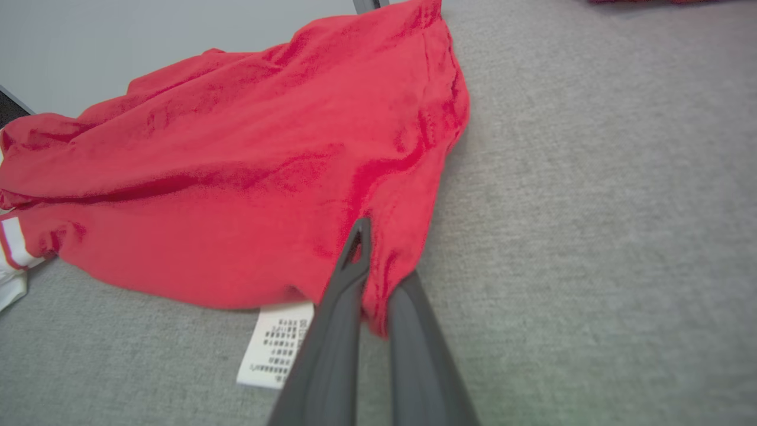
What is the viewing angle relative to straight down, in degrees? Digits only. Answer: 39
